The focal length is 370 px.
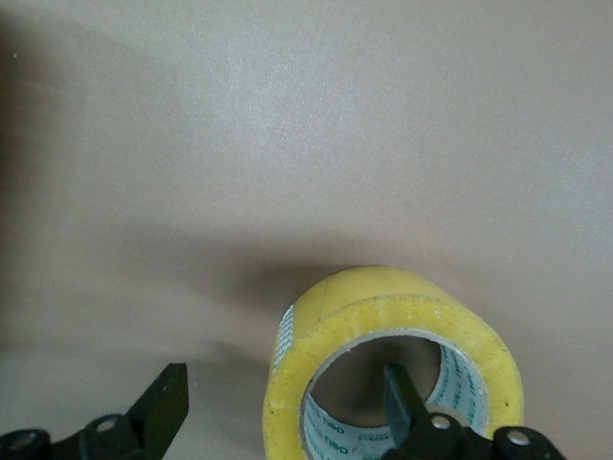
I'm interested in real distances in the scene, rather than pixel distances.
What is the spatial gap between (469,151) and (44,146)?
0.658ft

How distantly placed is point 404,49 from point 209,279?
0.474ft

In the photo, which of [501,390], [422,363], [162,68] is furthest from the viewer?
[422,363]

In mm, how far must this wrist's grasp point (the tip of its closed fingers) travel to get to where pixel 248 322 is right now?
36

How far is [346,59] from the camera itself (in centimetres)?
17.2

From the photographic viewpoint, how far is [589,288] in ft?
0.633

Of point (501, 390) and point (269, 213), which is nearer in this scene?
point (501, 390)

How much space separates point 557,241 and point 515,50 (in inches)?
3.81

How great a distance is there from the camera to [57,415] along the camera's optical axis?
19.2 cm

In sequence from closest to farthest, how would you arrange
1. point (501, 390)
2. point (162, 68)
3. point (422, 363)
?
point (501, 390)
point (162, 68)
point (422, 363)

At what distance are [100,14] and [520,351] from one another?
263 millimetres

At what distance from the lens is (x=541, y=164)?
18.2 centimetres

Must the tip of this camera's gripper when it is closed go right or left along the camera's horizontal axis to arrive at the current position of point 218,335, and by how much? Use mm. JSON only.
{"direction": "left", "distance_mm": 36}

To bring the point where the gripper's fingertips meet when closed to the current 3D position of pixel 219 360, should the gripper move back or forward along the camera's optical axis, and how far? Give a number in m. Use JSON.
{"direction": "forward", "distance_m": 0.027}

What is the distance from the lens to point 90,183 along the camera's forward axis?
17.4 cm

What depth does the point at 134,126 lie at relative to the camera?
0.172 metres

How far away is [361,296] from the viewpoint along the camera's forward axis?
0.137 metres

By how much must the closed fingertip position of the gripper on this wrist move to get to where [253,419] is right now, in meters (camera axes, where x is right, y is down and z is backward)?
(-0.020, 0.036, -0.032)

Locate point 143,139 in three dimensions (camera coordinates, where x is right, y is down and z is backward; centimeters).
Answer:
(-7.8, -4.4, -17.3)

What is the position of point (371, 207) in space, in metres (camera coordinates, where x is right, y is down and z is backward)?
(0.030, -0.013, -0.182)

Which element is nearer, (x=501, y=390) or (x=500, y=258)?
(x=501, y=390)

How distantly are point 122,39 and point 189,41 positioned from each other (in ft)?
0.098

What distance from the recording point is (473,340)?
0.452 feet

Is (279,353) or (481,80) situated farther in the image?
(481,80)

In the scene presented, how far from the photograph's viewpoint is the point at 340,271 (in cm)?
18.7

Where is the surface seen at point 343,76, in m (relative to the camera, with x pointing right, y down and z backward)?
(0.016, -0.074, -0.173)

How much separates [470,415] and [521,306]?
0.222ft
